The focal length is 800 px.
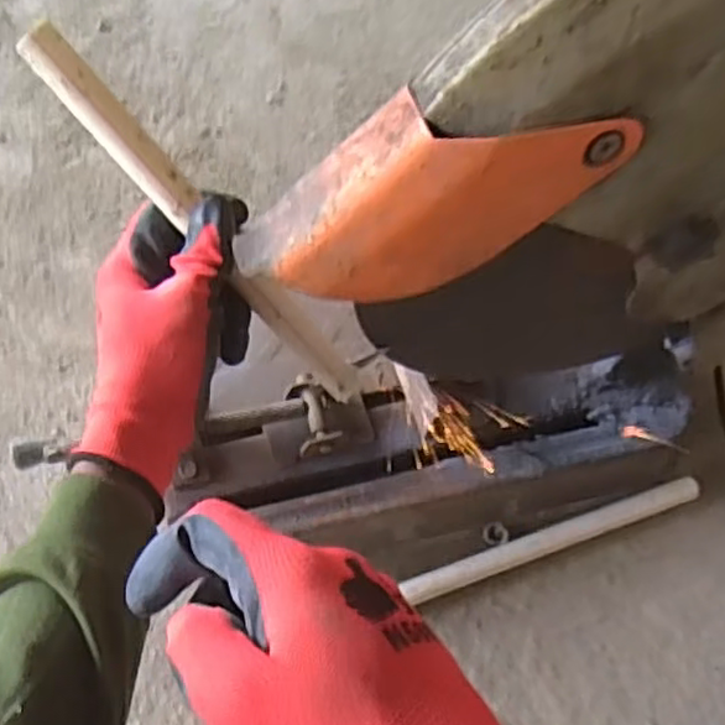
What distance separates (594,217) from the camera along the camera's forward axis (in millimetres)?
367

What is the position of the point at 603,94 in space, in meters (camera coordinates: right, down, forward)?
(0.082, -0.091, 0.314)

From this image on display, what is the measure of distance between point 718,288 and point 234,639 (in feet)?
1.092

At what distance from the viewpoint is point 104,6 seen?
1.043 m

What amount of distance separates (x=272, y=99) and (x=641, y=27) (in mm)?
724

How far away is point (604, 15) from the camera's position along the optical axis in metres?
0.296

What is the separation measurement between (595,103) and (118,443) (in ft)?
0.811

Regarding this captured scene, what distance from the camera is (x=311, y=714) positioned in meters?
0.215

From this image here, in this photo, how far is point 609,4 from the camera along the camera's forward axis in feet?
0.967

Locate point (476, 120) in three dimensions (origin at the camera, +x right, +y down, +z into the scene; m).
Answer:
(0.039, -0.085, 0.315)

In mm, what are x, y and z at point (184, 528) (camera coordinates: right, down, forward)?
(-63, 59, 269)

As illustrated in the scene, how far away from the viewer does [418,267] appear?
0.355m

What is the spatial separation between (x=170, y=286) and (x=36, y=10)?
0.802 meters

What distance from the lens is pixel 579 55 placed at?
0.302m

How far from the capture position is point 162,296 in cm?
40.4

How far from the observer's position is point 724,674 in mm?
674
